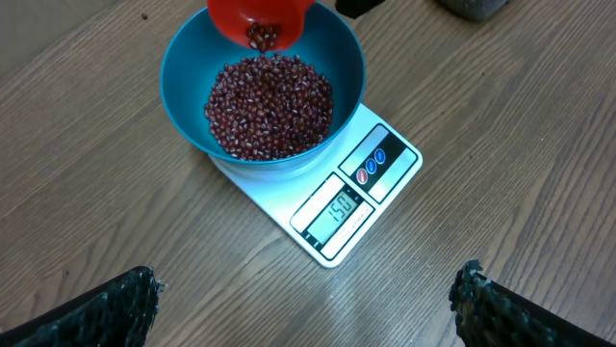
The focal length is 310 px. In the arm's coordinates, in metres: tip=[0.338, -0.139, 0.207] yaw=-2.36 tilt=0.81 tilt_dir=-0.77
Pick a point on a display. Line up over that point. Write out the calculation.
Display: at (341, 207)
Going straight down, the gripper lands at: (311, 287)
Gap right in the picture ≈ 0.028 m
Gap up in the picture ≈ 0.074 m
Picture right, in the arm's axes = (cos(yaw), sin(yaw)) = (cos(-2.36), sin(-2.36)) = (-0.710, -0.704)
Picture up, in the arm's axes = (-sin(yaw), cos(yaw)) = (0.704, -0.710)
Move = gap right · picture right + gap up · picture up = 0.028 · (-0.710, -0.704) + 0.074 · (0.704, -0.710) = (0.032, -0.072) m
New position = tip + move = (0.338, -0.139) + (0.032, -0.072) = (0.370, -0.211) m
Distance to move = √(0.032² + (-0.072)²) = 0.079 m
Lined up to begin with (within 0.02 m)? 0.079 ≥ 0.02, so no
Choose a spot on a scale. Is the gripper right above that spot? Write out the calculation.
Scale: at (325, 196)
Going straight down, the gripper lands at: (311, 287)
Gap right in the picture ≈ 0.013 m
Gap up in the picture ≈ 0.084 m
Picture right, in the arm's axes = (cos(yaw), sin(yaw)) = (cos(-2.36), sin(-2.36)) = (-0.710, -0.704)
Picture up, in the arm's axes = (-sin(yaw), cos(yaw)) = (0.704, -0.710)
Move = gap right · picture right + gap up · picture up = 0.013 · (-0.710, -0.704) + 0.084 · (0.704, -0.710) = (0.050, -0.069) m
New position = tip + move = (0.338, -0.139) + (0.050, -0.069) = (0.388, -0.208) m
Distance to move = √(0.050² + (-0.069)²) = 0.085 m
Lined up (within 0.02 m)? 0.085 ≥ 0.02, so no
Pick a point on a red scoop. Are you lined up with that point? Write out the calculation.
Red scoop: at (234, 13)
Going straight down, the gripper lands at: (311, 287)
Gap right in the picture ≈ -0.055 m
Gap up in the picture ≈ 0.182 m
Picture right, in the arm's axes = (cos(yaw), sin(yaw)) = (cos(-2.36), sin(-2.36)) = (-0.710, -0.704)
Picture up, in the arm's axes = (-sin(yaw), cos(yaw)) = (0.704, -0.710)
Move = gap right · picture right + gap up · picture up = -0.055 · (-0.710, -0.704) + 0.182 · (0.704, -0.710) = (0.167, -0.090) m
New position = tip + move = (0.338, -0.139) + (0.167, -0.090) = (0.505, -0.229) m
Distance to move = √(0.167² + (-0.090)²) = 0.190 m
Lined up (within 0.02 m)? 0.190 ≥ 0.02, so no
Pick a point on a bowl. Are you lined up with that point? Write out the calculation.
Bowl: at (199, 51)
Going straight down, the gripper lands at: (311, 287)
Gap right in the picture ≈ -0.105 m
Gap up in the picture ≈ 0.204 m
Picture right, in the arm's axes = (cos(yaw), sin(yaw)) = (cos(-2.36), sin(-2.36)) = (-0.710, -0.704)
Picture up, in the arm's axes = (-sin(yaw), cos(yaw)) = (0.704, -0.710)
Move = gap right · picture right + gap up · picture up = -0.105 · (-0.710, -0.704) + 0.204 · (0.704, -0.710) = (0.218, -0.071) m
New position = tip + move = (0.338, -0.139) + (0.218, -0.071) = (0.556, -0.210) m
Distance to move = √(0.218² + (-0.071)²) = 0.229 m
Lined up (within 0.02 m)? 0.229 ≥ 0.02, so no
